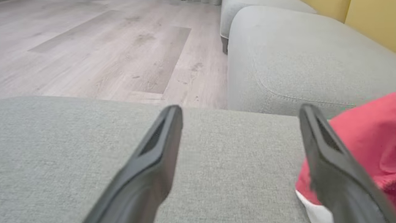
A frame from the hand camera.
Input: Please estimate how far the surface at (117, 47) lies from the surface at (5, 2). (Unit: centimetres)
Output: Around 128.2 centimetres.
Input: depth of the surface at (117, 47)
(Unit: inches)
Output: Around 67.7 inches.
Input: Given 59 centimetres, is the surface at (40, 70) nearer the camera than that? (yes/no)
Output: No.
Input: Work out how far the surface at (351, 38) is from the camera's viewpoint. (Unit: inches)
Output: Around 37.3 inches.
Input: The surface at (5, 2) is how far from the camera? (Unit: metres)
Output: Around 2.371 metres.
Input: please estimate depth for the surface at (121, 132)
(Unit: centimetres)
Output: Around 35.2 centimetres.
